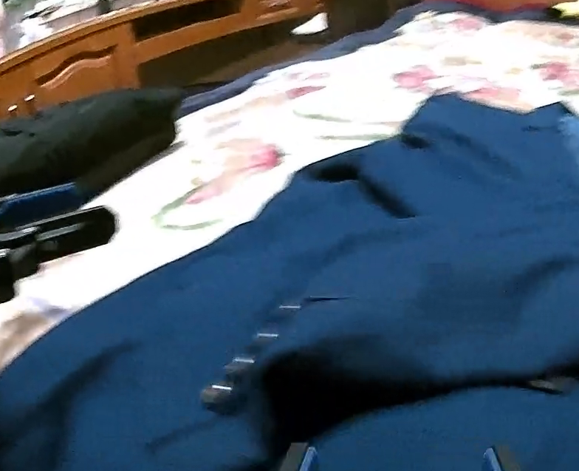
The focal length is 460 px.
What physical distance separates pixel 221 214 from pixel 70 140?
0.221 meters

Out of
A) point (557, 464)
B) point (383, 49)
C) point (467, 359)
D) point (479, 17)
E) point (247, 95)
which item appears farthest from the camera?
point (479, 17)

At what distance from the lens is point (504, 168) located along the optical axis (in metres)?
0.320

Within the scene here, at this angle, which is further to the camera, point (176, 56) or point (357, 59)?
point (176, 56)

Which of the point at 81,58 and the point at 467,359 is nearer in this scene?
the point at 467,359

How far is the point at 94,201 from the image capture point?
0.573 m

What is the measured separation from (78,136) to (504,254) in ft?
1.662

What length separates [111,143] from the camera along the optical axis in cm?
57.4

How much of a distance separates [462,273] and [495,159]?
0.666 ft

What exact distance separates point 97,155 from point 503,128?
0.464 metres

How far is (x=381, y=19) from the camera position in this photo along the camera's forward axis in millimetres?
1558

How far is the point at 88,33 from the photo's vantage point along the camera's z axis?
1078 millimetres

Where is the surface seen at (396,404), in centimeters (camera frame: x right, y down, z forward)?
(3.3, 5.2, 13.6)

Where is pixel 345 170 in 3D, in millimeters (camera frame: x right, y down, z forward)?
(41, -50, 354)

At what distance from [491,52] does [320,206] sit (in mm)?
1030

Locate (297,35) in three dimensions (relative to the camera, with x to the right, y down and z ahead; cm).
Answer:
(-0.9, -79.0, 173.4)

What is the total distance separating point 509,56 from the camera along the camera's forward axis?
1047 mm

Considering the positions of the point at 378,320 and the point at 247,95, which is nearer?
the point at 378,320

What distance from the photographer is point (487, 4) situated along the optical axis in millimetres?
1602

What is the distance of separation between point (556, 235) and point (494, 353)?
87 mm

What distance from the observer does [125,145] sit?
1.967 feet

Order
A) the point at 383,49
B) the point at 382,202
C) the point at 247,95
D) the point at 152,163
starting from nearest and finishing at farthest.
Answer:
the point at 382,202
the point at 152,163
the point at 247,95
the point at 383,49

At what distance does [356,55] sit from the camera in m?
1.113
